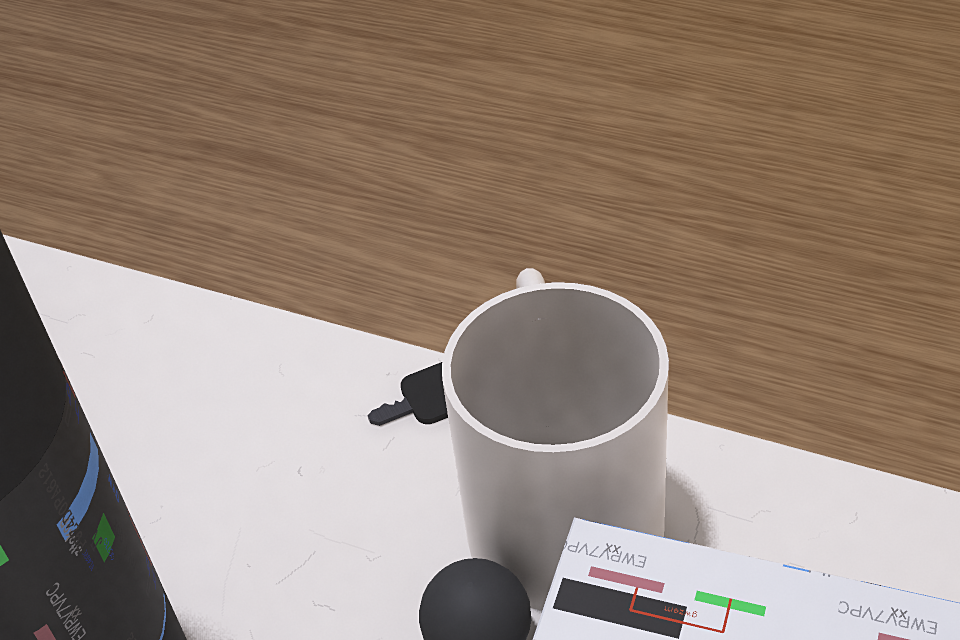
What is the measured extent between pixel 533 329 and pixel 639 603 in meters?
0.12

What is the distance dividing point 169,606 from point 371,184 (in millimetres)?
1560

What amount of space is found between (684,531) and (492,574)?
0.296 ft

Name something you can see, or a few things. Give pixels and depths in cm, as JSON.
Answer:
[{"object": "mug", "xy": [555, 395], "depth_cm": 52.9}]

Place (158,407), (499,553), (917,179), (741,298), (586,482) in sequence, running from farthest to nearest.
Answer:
(917,179) > (741,298) > (158,407) > (499,553) > (586,482)

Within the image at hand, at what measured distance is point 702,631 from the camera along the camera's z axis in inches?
15.99

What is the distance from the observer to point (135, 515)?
553 millimetres

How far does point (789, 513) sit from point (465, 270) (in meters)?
1.36

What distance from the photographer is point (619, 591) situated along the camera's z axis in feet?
1.37

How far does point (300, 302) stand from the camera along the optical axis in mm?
1855

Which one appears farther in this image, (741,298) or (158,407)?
(741,298)

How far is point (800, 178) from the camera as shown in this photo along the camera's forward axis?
6.381 ft

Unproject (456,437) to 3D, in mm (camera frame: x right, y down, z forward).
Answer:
(-8, 40, 467)

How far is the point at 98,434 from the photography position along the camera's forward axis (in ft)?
1.92

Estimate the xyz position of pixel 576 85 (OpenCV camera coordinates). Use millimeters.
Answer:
(150, -366, 2137)

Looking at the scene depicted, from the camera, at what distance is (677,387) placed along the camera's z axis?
5.569 feet

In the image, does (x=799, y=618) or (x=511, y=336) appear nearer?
(x=799, y=618)

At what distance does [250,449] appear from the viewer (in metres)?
0.57
